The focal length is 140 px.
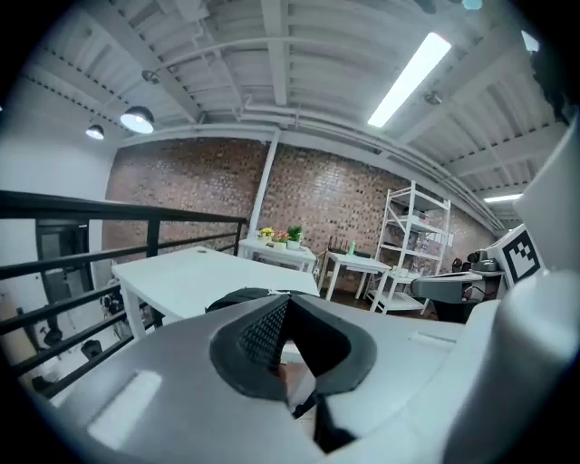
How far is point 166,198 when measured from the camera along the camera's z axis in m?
2.193

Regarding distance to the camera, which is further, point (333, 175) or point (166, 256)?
point (333, 175)

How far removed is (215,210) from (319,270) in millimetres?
2035

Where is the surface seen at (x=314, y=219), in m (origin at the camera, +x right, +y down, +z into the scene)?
(0.400, -0.149, 2.157)

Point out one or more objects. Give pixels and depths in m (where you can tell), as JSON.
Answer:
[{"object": "table", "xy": [191, 273], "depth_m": 0.491}, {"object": "bag", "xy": [237, 298]}]

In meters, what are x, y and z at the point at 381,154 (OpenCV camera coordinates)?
(1.649, -1.338, 2.001)

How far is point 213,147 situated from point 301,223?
7.100ft

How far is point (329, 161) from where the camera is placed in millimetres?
2114

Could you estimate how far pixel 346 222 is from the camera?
7.030 feet

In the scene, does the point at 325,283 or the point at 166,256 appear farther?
the point at 325,283

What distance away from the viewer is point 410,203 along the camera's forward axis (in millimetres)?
1508

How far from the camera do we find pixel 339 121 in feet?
5.083

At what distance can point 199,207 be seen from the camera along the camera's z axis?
219.6 centimetres

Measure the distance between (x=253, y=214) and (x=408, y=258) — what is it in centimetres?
294.9

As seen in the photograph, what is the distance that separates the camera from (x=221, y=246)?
2209mm

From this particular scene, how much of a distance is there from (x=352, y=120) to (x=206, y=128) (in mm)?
2634

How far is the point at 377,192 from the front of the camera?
210.8cm
